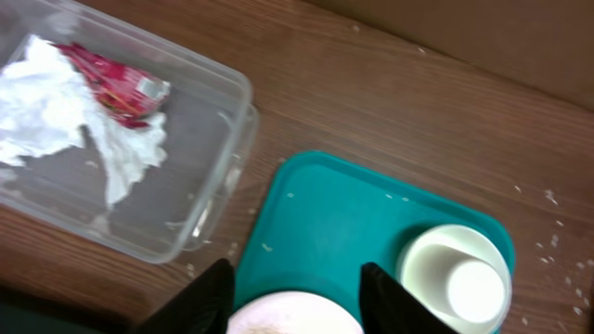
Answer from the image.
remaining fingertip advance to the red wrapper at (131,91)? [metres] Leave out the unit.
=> 0.268
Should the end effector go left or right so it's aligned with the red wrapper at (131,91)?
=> left
